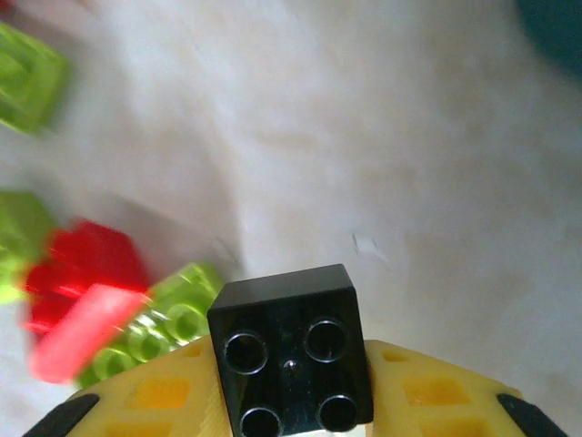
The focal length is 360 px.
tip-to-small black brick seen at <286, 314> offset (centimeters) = left 0.2 / up 2.2 / back 0.9
